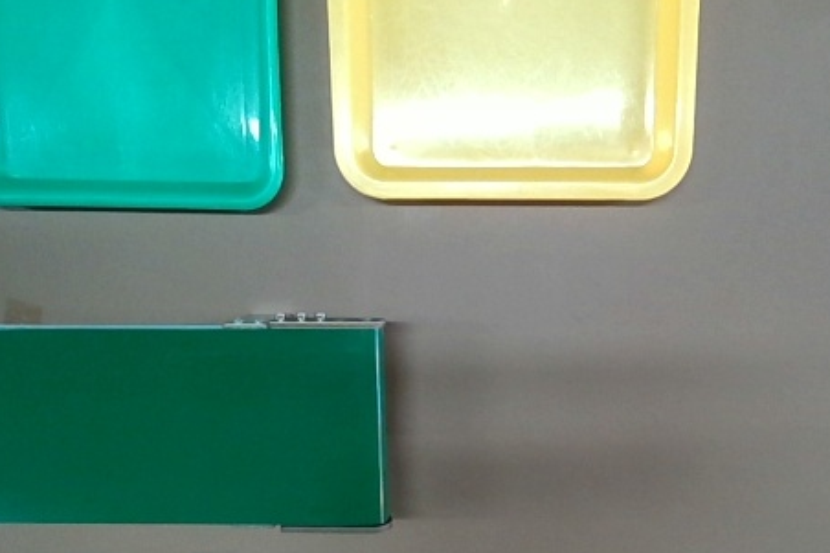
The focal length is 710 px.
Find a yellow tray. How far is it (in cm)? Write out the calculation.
Pixel: (505, 52)
Edge pixels: (331, 62), (696, 62)
Size in the image = 696 - 331 = 365 px
Physical size ~ 26.5 cm
Distance = focal length * physical size / size in the image = 710 * 26.5 / 365 = 51.5 cm
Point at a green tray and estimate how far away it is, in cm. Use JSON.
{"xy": [103, 70], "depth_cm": 53.6}
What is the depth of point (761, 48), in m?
0.533
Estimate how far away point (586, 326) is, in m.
0.574
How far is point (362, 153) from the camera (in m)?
0.536
